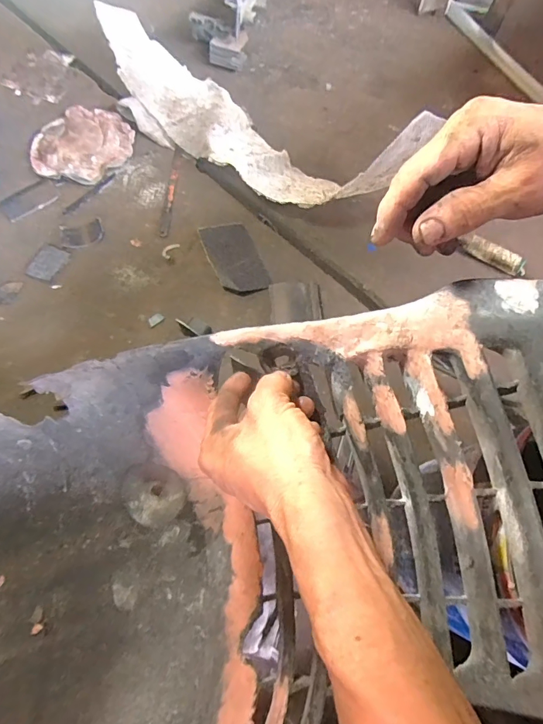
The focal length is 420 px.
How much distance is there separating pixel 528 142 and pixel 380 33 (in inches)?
32.07

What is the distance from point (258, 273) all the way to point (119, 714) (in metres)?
0.48

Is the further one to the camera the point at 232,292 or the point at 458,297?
the point at 232,292

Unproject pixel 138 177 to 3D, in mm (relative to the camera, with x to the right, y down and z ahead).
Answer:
(-203, -281, 634)

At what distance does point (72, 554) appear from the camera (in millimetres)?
404

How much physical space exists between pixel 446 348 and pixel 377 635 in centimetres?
16.9

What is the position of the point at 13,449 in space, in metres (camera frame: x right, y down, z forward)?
(-0.237, 0.081, 0.383)

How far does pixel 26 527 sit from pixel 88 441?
118 millimetres

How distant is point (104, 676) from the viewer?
0.37 meters

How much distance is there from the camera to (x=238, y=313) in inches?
21.52

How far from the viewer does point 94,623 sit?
1.262ft

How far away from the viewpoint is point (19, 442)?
378 millimetres

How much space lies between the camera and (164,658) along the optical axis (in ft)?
1.17

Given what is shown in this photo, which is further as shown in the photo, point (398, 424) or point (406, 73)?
point (406, 73)

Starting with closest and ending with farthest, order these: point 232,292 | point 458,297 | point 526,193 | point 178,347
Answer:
point 526,193 < point 458,297 < point 178,347 < point 232,292

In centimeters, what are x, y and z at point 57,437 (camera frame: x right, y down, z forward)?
(-19.5, 6.8, 37.9)

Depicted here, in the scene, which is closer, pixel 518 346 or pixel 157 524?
pixel 518 346

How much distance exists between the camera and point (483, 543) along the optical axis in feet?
0.78

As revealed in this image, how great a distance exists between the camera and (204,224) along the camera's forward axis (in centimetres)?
60.1

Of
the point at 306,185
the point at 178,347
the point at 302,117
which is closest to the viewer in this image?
the point at 178,347

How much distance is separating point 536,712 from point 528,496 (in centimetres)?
9.7

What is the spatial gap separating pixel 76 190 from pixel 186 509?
19.65 inches

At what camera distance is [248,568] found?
0.34 meters
